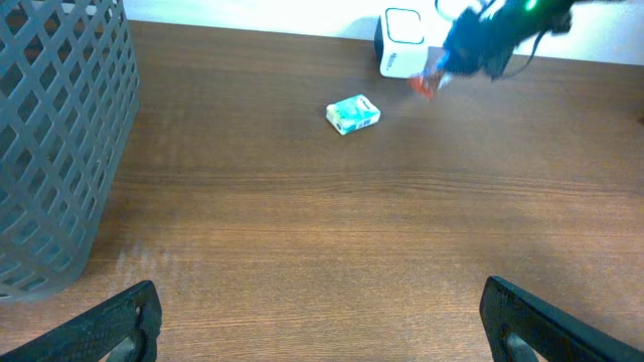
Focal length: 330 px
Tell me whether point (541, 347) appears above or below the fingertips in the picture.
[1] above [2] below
[2] below

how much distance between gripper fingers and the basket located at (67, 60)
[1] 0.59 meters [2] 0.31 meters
[2] 0.31 meters

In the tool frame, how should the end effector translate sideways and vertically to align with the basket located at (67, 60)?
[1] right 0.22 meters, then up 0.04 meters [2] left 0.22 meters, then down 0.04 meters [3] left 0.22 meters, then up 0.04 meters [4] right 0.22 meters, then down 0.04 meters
[3] left 0.22 meters, then up 0.04 meters

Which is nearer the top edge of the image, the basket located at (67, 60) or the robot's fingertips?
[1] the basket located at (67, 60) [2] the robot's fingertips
[1] the basket located at (67, 60)

